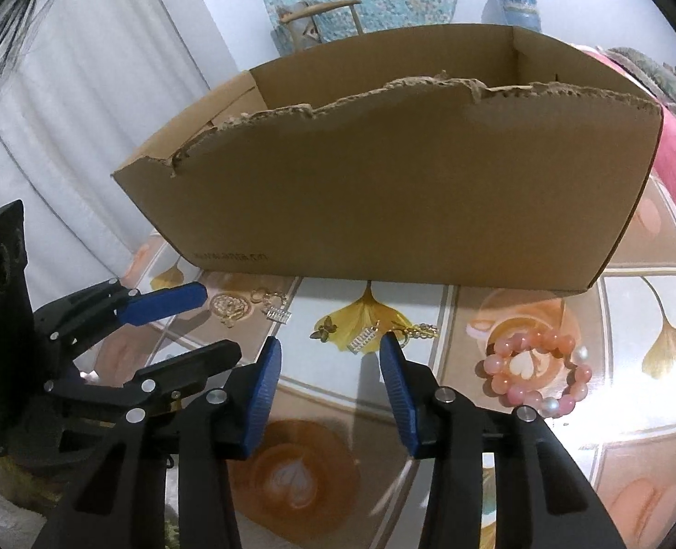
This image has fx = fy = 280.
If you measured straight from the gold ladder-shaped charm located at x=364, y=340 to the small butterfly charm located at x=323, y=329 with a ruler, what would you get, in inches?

1.0 inches.

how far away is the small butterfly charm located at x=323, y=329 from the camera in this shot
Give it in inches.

6.1 inches.

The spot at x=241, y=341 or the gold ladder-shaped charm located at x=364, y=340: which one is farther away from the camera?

The spot at x=241, y=341.

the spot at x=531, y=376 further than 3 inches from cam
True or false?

True.

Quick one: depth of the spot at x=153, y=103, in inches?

37.3 inches.

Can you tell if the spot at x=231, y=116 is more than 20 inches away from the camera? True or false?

False.

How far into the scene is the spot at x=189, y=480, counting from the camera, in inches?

1.7 inches.

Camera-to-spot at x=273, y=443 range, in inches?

4.8 inches.

